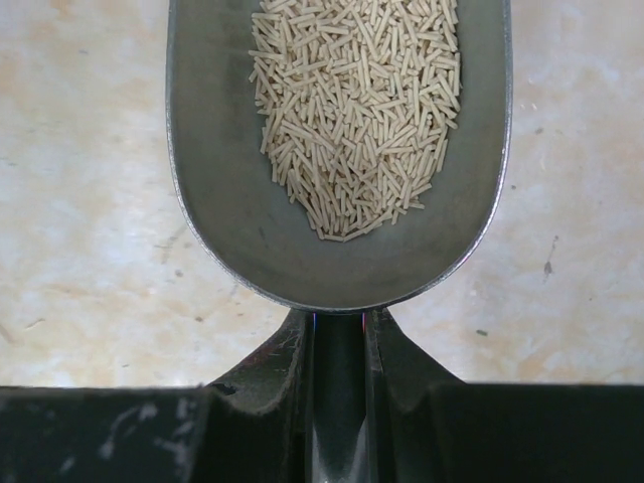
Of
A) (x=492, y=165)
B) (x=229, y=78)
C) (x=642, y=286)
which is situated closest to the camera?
(x=492, y=165)

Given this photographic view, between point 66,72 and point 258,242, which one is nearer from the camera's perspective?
point 258,242

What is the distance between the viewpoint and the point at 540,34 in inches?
7.25

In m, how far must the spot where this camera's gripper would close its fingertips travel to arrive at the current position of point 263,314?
0.104

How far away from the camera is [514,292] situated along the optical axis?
22.2 cm

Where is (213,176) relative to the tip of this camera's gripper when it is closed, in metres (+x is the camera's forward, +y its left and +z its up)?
(-0.028, 0.038, 0.039)

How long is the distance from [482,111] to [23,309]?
0.268 metres

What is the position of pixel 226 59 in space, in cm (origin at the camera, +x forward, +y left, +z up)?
(12.3, 2.6, 5.0)

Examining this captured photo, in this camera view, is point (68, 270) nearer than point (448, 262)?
No

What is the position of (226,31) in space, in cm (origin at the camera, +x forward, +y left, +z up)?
(12.0, 2.5, 5.7)

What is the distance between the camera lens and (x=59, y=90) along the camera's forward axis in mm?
218

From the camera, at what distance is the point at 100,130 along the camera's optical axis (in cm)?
22.2

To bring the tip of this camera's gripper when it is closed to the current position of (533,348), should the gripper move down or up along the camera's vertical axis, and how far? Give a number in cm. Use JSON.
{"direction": "down", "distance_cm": 3.8}

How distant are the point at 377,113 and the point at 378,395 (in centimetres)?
8.1

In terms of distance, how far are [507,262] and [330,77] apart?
5.68 inches

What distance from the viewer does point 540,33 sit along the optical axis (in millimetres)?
184

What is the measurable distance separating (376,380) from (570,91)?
17.8 centimetres

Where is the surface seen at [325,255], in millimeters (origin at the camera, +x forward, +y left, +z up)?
(129, -1, -4)

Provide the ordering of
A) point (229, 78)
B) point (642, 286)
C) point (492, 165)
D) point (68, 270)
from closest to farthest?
point (492, 165)
point (229, 78)
point (642, 286)
point (68, 270)

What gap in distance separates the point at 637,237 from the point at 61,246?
301mm

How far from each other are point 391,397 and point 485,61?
3.40 inches

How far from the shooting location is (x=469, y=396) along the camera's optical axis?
32mm

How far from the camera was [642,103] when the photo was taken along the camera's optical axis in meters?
0.187

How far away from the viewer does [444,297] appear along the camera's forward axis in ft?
0.746

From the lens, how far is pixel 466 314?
22.9 cm

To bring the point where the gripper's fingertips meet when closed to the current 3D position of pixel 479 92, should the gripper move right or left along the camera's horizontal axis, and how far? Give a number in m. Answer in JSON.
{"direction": "right", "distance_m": 0.032}
